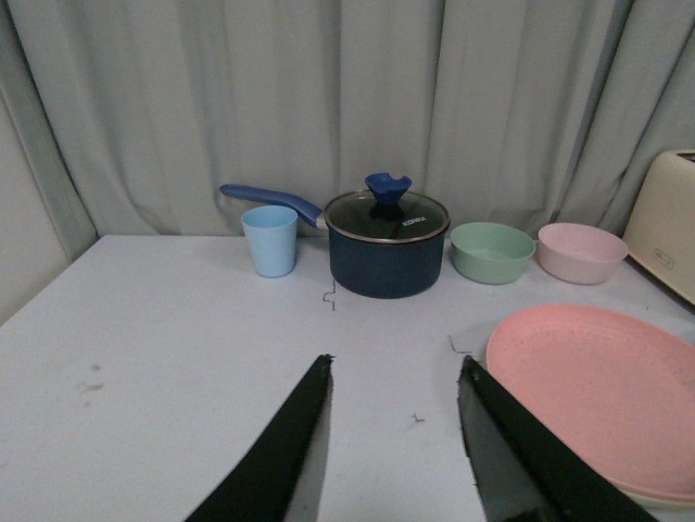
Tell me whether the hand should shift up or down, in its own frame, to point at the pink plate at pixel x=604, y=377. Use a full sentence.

In the gripper's frame, pointing straight at the pink plate at pixel x=604, y=377 requires the gripper to move down.

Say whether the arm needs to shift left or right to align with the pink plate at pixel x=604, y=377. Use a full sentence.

To grasp the pink plate at pixel x=604, y=377, the jaws have to slide right.

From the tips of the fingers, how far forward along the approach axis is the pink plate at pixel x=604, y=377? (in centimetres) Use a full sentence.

Only counting the approach direction, the pink plate at pixel x=604, y=377 is forward of the fingertip plane by 24.6 centimetres.

